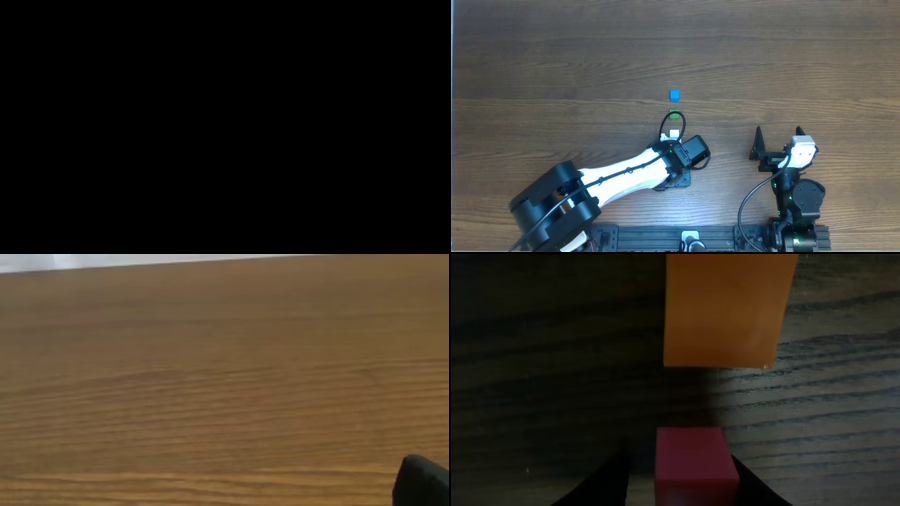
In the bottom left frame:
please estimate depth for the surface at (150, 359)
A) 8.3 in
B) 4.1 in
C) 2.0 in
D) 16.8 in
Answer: D)
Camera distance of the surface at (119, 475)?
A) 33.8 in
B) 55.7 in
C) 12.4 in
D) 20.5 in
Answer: C)
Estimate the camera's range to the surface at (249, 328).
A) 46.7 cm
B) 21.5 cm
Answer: A)
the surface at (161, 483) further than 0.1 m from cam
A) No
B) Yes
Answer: B)
